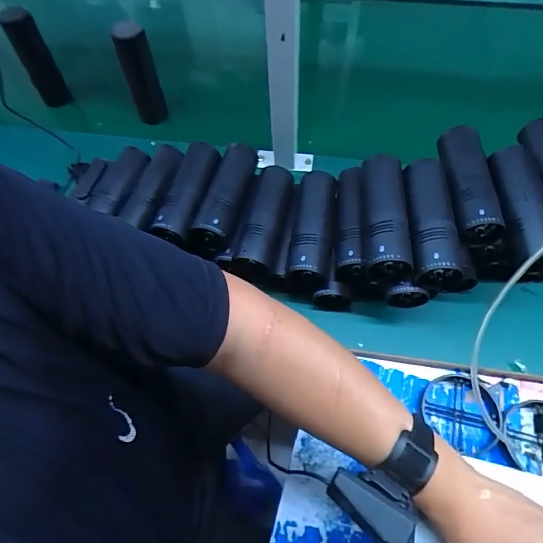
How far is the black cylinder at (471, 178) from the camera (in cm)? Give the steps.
Endpoints: (455, 126), (487, 243)
Physical size ≈ 15.8 cm
Size in pixels = √((487 − 455)² + (243 − 126)²) = 121 px
Focal length ≈ 410 px
Depth = focal length × physical size ÷ size in pixels = 410 × 15.8 ÷ 121 = 53.5 cm
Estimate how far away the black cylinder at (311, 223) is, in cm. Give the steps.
Endpoints: (322, 171), (304, 288)
Physical size ≈ 16.4 cm
Size in pixels = √((322 − 304)² + (288 − 171)²) = 118 px
Depth = focal length × physical size ÷ size in pixels = 410 × 16.4 ÷ 118 = 57.0 cm
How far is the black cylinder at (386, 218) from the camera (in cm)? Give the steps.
Endpoints: (381, 154), (390, 281)
Physical size ≈ 15.9 cm
Size in pixels = √((390 − 381)² + (281 − 154)²) = 127 px
Depth = focal length × physical size ÷ size in pixels = 410 × 15.9 ÷ 127 = 51.3 cm
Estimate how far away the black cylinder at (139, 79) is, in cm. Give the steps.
Endpoints: (124, 22), (155, 124)
Physical size ≈ 18.7 cm
Size in pixels = √((155 − 124)² + (124 − 22)²) = 107 px
Depth = focal length × physical size ÷ size in pixels = 410 × 18.7 ÷ 107 = 71.7 cm
